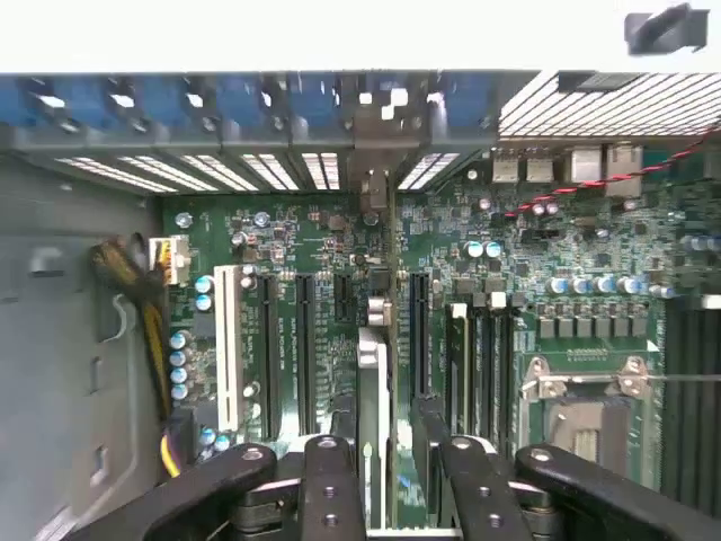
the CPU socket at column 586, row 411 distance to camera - 24.8cm
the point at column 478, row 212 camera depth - 24.3cm
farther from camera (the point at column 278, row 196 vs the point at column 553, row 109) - the point at column 278, row 196
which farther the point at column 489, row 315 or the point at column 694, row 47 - the point at column 489, row 315
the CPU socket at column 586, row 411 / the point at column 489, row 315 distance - 8.1cm
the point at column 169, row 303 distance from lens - 24.0cm
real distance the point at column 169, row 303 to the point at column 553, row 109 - 20.7cm
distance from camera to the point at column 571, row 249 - 24.5cm
